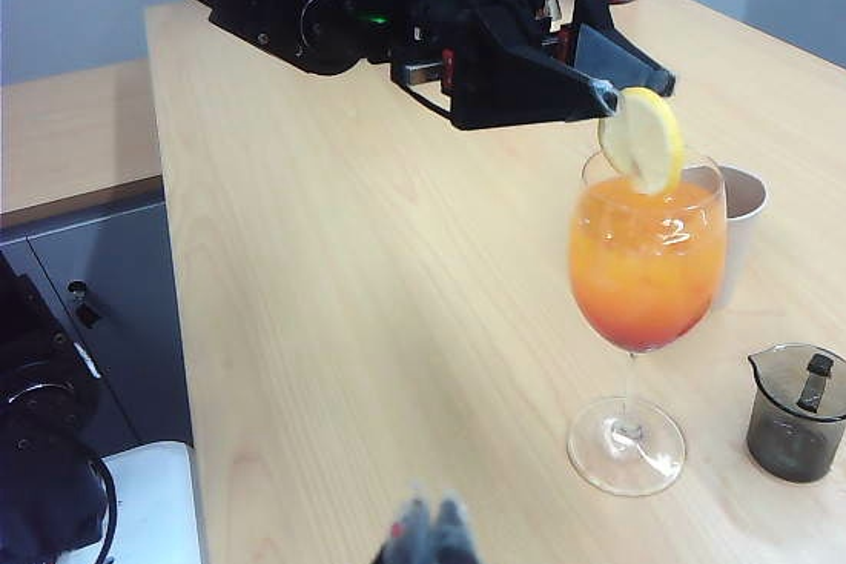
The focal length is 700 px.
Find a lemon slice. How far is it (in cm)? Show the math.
Position in the image: (639, 136)
Opposite edges: (616, 170), (673, 113)
Span in pixels = √((673 − 616)² + (170 − 113)²) = 81 px
Physical span ≈ 3.9 cm
Depth = focal length × physical span ÷ span in pixels = 700 × 3.9 ÷ 81 = 33.7 cm
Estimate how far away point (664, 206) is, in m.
0.330
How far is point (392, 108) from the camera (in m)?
0.856
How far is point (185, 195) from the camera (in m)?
0.712
